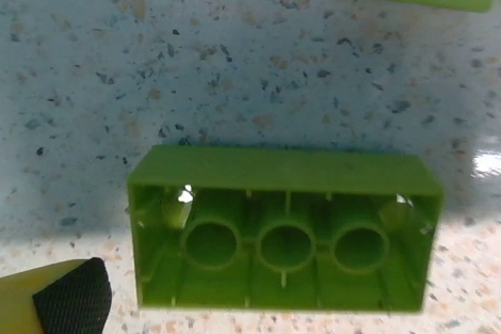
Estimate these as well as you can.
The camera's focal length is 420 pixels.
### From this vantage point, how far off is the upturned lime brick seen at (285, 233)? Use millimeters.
95

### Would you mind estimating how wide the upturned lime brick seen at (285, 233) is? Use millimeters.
36

